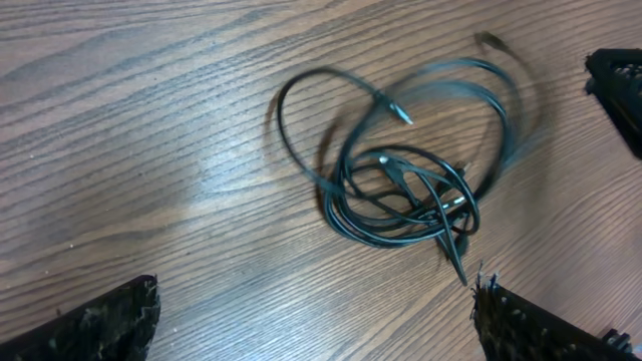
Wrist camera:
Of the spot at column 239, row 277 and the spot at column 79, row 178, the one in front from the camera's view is the spot at column 79, row 178.
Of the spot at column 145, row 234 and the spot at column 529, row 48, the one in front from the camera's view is the spot at column 145, row 234.
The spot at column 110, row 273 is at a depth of 8.3 in.
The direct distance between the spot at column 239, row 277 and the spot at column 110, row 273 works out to 3.3 in.
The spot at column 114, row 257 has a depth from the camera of 8.4 in.
